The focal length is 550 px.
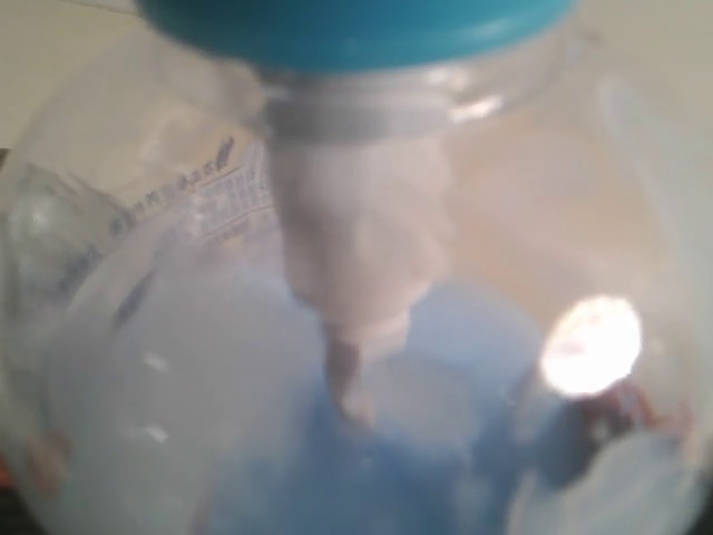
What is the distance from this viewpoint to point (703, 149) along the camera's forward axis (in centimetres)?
37.0

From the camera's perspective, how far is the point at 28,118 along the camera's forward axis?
381mm

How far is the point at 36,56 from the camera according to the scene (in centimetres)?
43.8

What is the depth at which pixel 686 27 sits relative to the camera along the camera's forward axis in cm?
33.7

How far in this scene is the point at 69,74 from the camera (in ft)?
1.39

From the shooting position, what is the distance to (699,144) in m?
0.37

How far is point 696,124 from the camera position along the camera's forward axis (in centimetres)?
37.2

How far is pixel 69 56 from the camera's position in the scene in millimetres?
440

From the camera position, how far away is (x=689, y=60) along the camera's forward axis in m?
0.35
